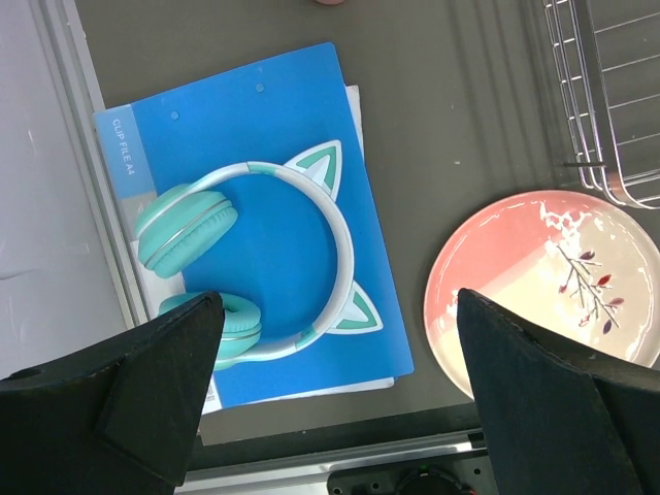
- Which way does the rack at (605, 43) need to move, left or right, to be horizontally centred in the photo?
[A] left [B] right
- A
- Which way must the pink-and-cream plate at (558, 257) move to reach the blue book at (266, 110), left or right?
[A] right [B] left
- B
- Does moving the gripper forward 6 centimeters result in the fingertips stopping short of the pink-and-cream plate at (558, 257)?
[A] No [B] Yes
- B
